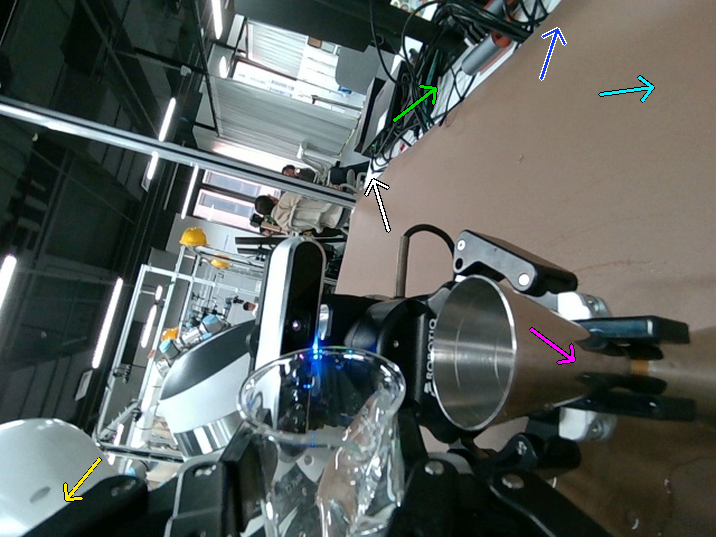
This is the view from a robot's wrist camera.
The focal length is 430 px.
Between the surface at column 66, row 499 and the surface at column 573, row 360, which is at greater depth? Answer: the surface at column 66, row 499
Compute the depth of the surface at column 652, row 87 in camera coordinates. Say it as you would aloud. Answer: thirty-three centimetres
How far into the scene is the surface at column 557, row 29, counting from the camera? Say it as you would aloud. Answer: forty-eight centimetres
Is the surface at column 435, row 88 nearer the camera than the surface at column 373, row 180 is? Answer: yes
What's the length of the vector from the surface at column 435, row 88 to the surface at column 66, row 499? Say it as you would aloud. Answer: eighty-eight centimetres
